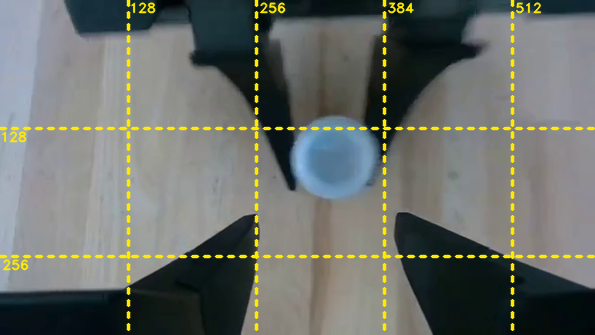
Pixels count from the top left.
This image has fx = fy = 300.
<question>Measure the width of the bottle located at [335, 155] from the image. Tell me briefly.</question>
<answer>The true width of the bottle located at [335, 155] is 3.3 cm.</answer>
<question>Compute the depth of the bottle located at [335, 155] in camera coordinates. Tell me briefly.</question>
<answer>The bottle located at [335, 155] is at a depth of 11.8 cm.</answer>
